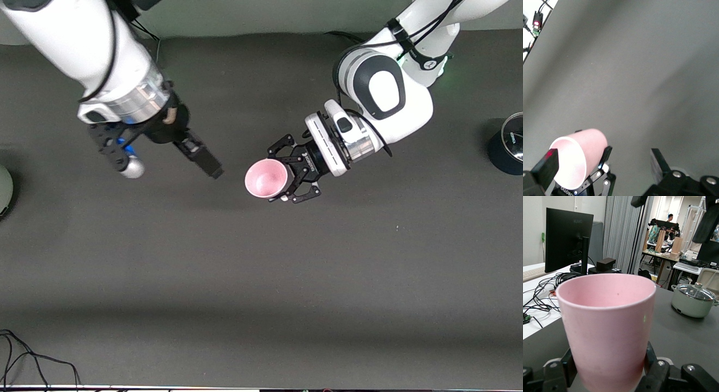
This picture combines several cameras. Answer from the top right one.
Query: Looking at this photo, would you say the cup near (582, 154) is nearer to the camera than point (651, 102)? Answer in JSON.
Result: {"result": true}
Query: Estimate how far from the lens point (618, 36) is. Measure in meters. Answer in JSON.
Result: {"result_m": 0.558}
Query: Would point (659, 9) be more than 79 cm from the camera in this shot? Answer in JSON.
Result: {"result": false}
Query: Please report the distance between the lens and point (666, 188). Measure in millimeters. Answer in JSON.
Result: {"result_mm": 90}
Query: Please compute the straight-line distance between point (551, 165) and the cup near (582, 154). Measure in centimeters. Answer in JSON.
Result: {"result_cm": 11.1}
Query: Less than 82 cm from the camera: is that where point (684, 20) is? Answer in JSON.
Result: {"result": true}
